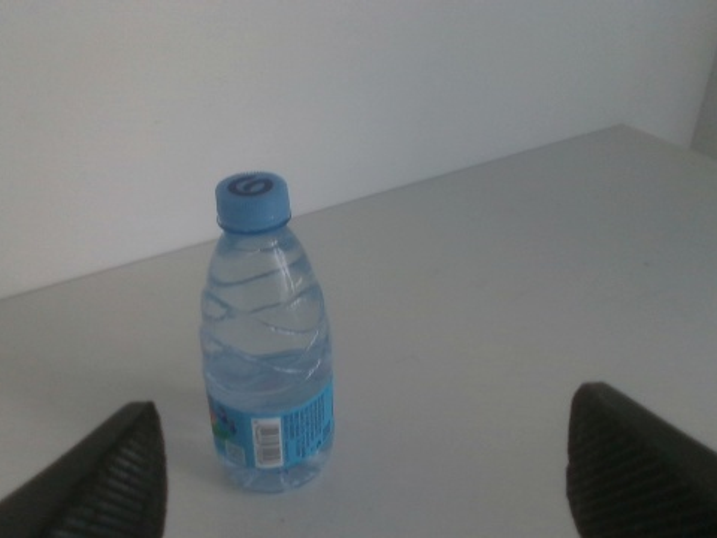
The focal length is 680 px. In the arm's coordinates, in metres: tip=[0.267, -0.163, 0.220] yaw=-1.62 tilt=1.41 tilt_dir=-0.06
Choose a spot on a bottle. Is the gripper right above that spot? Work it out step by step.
Bottle: pixel (265, 336)
Going straight down, the gripper lands: below the picture
Gap right in the picture ≈ -0.039 m
Gap up in the picture ≈ 0.173 m
Picture right, in the arm's axes = (cos(yaw), sin(yaw)) = (cos(-1.62), sin(-1.62)) = (-0.049, -0.999)
Picture up, in the arm's axes = (-sin(yaw), cos(yaw)) = (0.999, -0.049)
Move = gap right × picture right + gap up × picture up = -0.039 × (-0.049, -0.999) + 0.173 × (0.999, -0.049) = (0.175, 0.030) m
New position = tip + move = (0.267, -0.163) + (0.175, 0.030) = (0.442, -0.133) m
Length of the move = √(0.175² + 0.030²) = 0.178 m
Lined up (within 0.02 m)? 0.178 ≥ 0.02, so no
